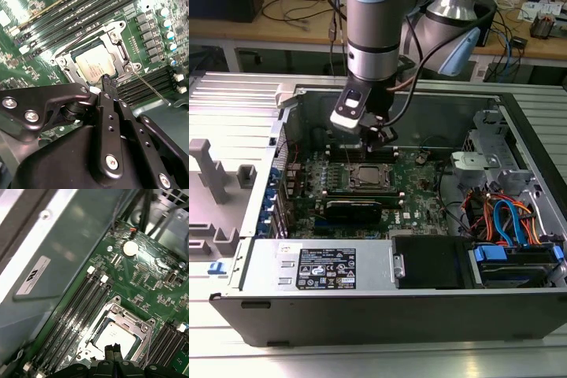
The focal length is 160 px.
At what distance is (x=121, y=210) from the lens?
21.7cm

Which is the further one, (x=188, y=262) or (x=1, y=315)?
(x=188, y=262)

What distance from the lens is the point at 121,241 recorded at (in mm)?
215

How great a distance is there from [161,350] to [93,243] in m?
0.167

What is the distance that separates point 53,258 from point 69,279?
8.4cm

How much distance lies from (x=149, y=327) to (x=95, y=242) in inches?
5.19

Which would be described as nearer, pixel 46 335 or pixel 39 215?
pixel 39 215

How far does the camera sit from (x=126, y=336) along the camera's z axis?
19.9cm

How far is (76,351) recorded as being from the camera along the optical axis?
0.689 ft

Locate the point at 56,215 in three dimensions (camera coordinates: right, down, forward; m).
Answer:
(-0.016, -0.029, 0.068)

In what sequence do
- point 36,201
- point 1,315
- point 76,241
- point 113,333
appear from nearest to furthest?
point 36,201 < point 1,315 < point 76,241 < point 113,333

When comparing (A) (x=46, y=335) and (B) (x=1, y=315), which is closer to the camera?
(B) (x=1, y=315)

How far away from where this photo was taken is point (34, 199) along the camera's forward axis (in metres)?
0.067

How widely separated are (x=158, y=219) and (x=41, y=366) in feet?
0.870

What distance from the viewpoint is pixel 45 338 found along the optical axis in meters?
0.213

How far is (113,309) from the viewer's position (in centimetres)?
20.3

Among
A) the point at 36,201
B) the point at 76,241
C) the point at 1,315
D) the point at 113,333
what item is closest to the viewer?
the point at 36,201

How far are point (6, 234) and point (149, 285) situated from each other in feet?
0.600

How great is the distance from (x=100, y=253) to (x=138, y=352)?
143 millimetres

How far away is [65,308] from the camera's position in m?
0.211

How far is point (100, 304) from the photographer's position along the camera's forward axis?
21.1cm

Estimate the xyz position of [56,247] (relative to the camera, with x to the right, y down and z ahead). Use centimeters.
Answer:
(-2.7, -2.5, 11.2)

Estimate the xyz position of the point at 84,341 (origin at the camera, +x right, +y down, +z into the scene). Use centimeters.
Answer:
(-1.4, 7.9, 21.0)
